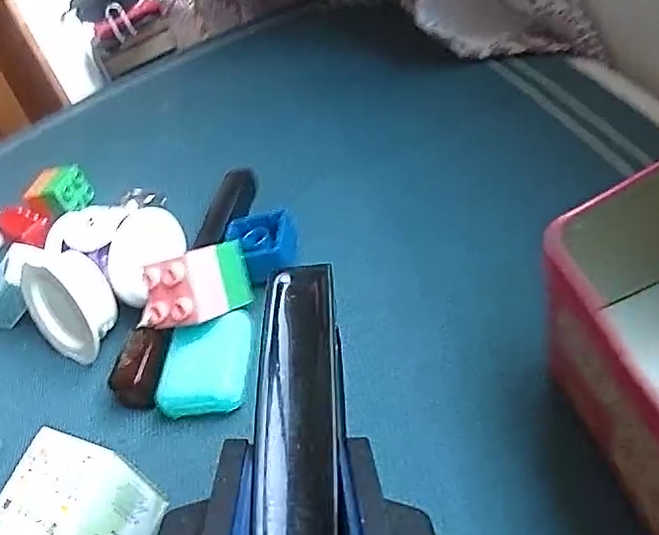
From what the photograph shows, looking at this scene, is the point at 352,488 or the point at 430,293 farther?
the point at 430,293

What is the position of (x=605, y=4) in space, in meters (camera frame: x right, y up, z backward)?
(0.184, 0.176, -0.346)

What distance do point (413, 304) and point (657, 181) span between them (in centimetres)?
12.0

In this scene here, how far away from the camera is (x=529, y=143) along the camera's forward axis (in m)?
0.33

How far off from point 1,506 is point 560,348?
0.713 feet

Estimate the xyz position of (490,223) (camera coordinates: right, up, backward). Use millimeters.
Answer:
(79, 22, -291)

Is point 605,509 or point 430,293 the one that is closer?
point 605,509

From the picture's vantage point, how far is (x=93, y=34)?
9.889 ft

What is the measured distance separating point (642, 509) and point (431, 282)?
0.465ft

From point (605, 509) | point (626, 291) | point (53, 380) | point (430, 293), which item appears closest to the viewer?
point (605, 509)

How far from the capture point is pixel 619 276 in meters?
0.21

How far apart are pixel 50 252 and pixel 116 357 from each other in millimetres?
69

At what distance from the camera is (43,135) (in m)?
0.60

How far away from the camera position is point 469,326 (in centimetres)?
24.9

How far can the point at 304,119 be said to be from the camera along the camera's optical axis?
16.67 inches

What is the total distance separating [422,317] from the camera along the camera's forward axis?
26.1cm

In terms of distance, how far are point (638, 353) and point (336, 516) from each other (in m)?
0.16

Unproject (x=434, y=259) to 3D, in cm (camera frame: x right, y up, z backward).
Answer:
(5.0, 0.4, -28.5)

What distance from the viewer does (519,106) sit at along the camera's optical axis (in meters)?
0.36

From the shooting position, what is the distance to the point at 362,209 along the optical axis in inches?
12.91

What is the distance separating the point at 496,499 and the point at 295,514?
113 mm

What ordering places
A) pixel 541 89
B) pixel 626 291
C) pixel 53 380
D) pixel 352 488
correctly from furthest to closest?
pixel 541 89
pixel 53 380
pixel 626 291
pixel 352 488

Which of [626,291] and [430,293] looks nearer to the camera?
[626,291]
